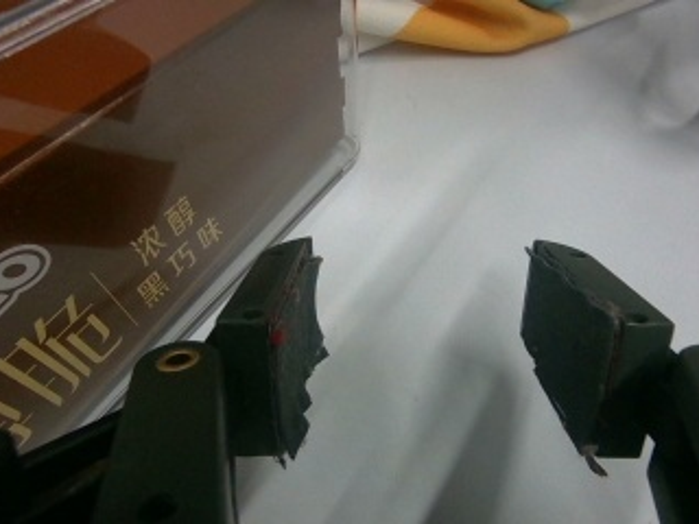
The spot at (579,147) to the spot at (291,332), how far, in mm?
~127 mm
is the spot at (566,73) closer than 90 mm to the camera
no
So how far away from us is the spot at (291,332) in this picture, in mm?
~78 mm
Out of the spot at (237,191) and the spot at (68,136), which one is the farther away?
the spot at (237,191)
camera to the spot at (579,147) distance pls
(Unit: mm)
~155 mm
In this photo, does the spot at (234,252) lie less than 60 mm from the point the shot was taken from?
no
